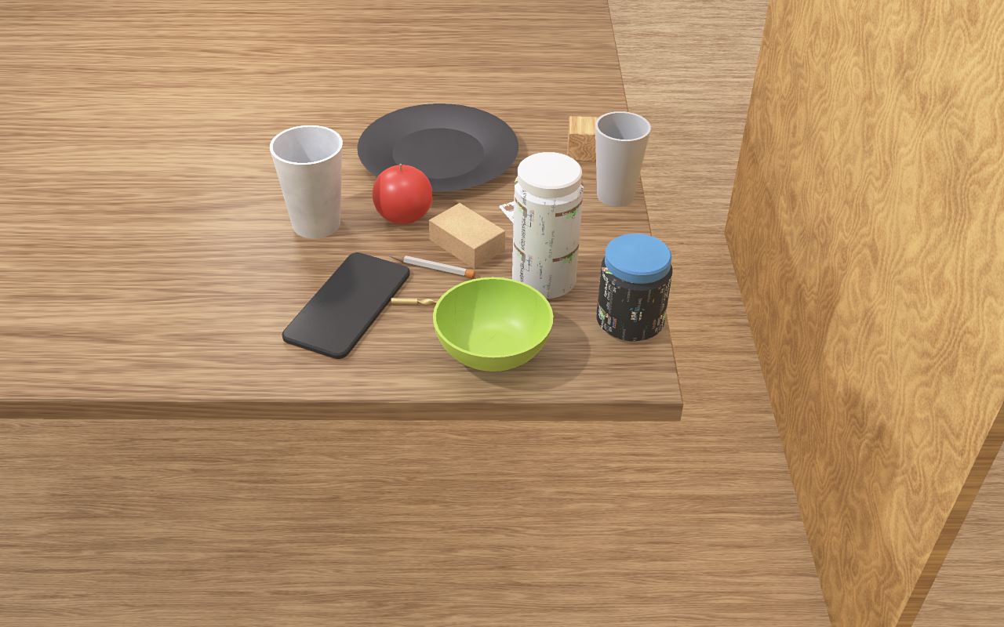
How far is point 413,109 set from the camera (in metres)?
1.442

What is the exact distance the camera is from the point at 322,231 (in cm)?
124.3

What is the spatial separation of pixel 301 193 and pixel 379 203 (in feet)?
0.306

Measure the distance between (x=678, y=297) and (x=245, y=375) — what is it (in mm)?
1207

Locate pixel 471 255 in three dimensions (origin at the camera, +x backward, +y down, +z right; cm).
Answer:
(-119.9, -6.6, -3.4)

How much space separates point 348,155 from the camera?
1.381 metres

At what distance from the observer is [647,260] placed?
3.518ft

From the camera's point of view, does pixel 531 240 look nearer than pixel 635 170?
Yes

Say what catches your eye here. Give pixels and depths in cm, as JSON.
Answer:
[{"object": "jar", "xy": [634, 287], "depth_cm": 106.8}]

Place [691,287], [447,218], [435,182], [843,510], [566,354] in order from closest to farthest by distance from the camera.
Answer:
[566,354]
[447,218]
[435,182]
[843,510]
[691,287]

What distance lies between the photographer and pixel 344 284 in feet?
3.847

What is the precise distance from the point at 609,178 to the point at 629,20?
1878 mm

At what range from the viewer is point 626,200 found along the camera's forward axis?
1300 mm

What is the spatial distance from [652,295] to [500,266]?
8.34 inches

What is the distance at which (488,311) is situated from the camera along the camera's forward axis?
1.134 m

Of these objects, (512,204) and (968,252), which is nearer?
(968,252)

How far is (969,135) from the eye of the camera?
3.679ft

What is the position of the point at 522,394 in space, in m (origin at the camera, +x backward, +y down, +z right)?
(-1.062, 0.082, 0.021)
